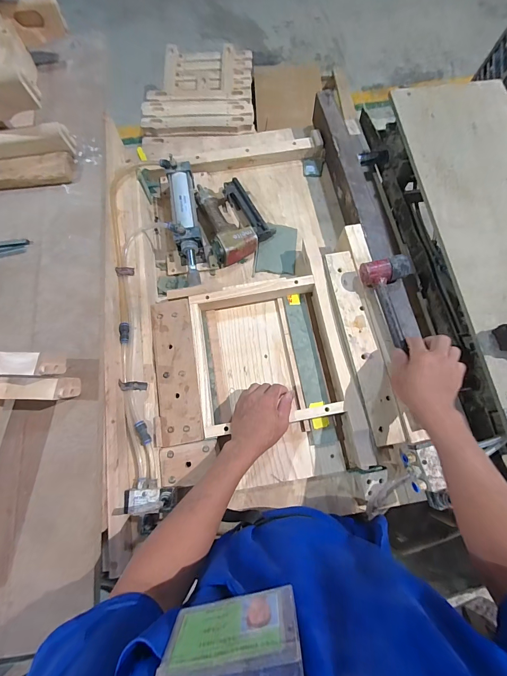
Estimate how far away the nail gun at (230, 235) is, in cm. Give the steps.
Endpoints: (199, 185), (228, 266)
Physical span ≈ 21.4 cm
Span in pixels = sqrt((228 - 199)^2 + (266 - 185)^2) = 86 px
Focal length ≈ 300 px
Distance from the camera = focal length * physical span / span in pixels = 300 * 21.4 / 86 = 74.7 cm
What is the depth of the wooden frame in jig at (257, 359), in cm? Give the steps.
Endpoints: (270, 280), (294, 423)
Physical span ≈ 29.9 cm
Span in pixels = sqrt((294 - 270)^2 + (423 - 280)^2) = 145 px
Distance from the camera = focal length * physical span / span in pixels = 300 * 29.9 / 145 = 61.9 cm
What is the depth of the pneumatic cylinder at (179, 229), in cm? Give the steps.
Endpoints: (171, 157), (192, 286)
Physical span ≈ 30.8 cm
Span in pixels = sqrt((192 - 171)^2 + (286 - 157)^2) = 131 px
Distance from the camera = focal length * physical span / span in pixels = 300 * 30.8 / 131 = 70.5 cm
